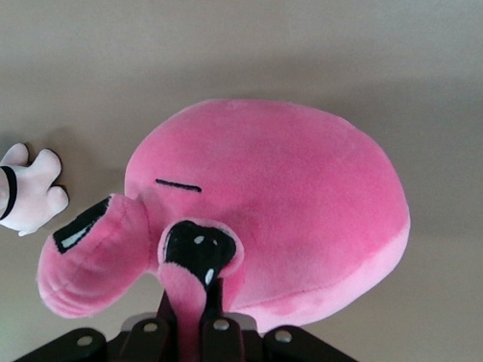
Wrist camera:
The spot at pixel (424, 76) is 0 mm above the table.
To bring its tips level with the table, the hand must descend 269 mm.
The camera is 391 mm above the table.
